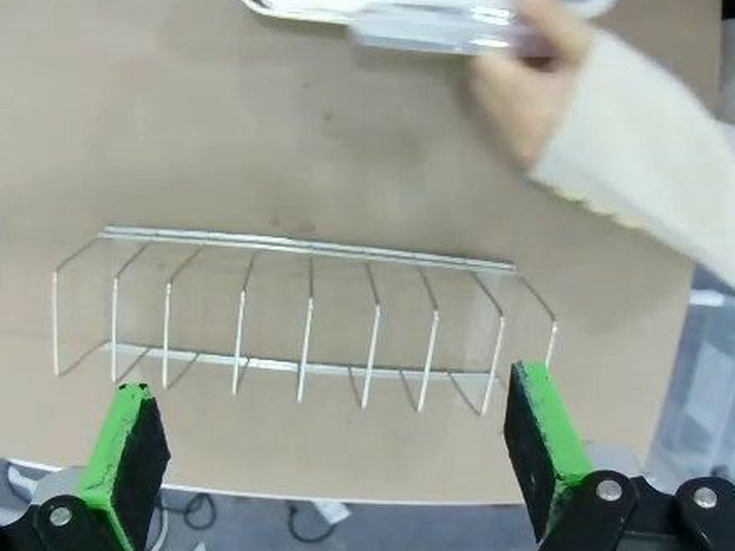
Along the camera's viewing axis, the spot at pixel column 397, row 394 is 459 millimetres out.
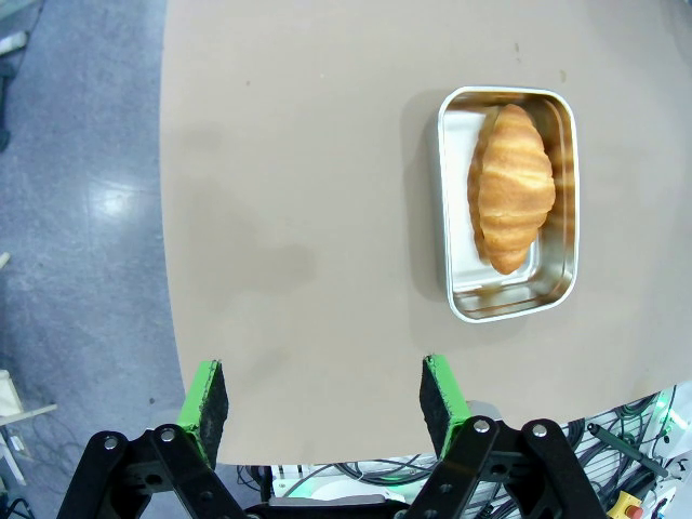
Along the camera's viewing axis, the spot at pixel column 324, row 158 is 314 millimetres out.
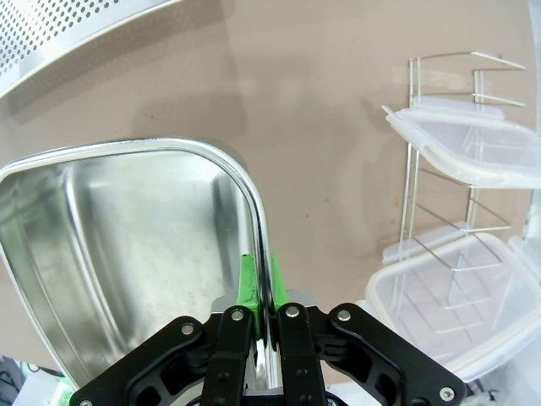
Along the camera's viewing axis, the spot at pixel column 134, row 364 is 83 millimetres out.
